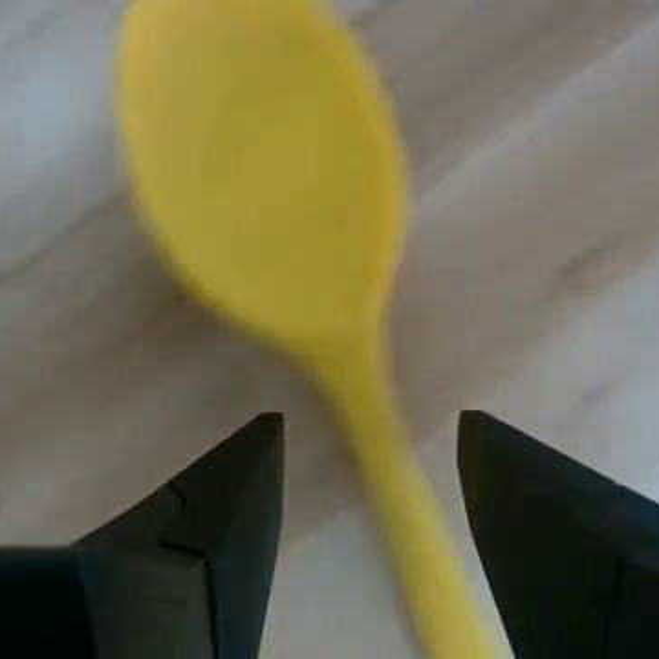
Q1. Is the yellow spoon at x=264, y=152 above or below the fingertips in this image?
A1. Above.

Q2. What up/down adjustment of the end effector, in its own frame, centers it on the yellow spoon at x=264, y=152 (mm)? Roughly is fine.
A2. Up by 50 mm.

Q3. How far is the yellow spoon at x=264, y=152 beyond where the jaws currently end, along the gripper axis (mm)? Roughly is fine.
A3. Approx. 9 mm.

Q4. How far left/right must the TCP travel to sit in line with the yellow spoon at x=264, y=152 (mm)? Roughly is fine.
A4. Left by 20 mm.

